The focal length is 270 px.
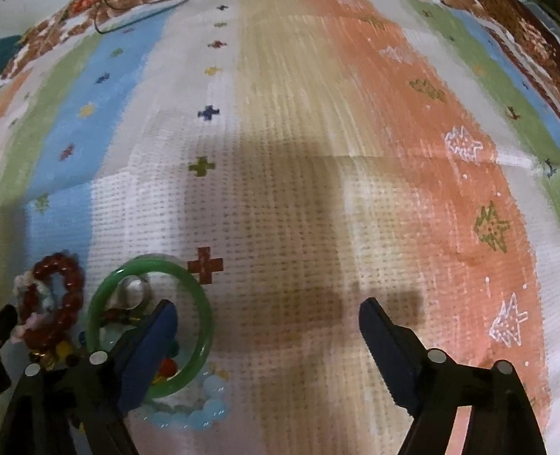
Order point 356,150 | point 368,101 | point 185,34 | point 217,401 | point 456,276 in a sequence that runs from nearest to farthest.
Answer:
point 217,401
point 456,276
point 356,150
point 368,101
point 185,34

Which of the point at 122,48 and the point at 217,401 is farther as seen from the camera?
the point at 122,48

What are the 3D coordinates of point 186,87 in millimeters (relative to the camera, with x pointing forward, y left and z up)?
(192, 78, 119)

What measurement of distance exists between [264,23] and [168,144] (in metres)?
0.20

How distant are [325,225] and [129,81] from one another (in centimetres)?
24.1

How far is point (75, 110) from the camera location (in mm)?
200

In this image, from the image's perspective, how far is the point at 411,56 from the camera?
0.715 ft

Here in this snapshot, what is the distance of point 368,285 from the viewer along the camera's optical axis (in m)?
0.13

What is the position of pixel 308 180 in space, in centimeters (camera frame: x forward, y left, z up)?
(15.0, -1.6, 2.7)

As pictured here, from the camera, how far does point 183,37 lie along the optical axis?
0.24 m

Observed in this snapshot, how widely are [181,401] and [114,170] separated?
0.513ft

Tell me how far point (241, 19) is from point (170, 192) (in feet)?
0.84

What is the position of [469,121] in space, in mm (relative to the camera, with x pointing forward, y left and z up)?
(179, -171, 96)

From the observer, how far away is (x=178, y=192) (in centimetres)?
14.9

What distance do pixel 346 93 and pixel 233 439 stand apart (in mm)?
237

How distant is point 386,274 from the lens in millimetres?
130

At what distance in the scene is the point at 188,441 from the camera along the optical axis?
9.6 cm

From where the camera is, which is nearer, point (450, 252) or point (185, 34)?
point (450, 252)

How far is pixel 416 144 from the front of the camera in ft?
0.54

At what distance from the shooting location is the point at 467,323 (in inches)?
4.64

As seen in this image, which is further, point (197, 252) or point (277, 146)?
point (277, 146)

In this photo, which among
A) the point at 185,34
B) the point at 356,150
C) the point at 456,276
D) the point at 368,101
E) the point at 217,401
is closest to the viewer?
the point at 217,401

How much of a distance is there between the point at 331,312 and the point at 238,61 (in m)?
0.22
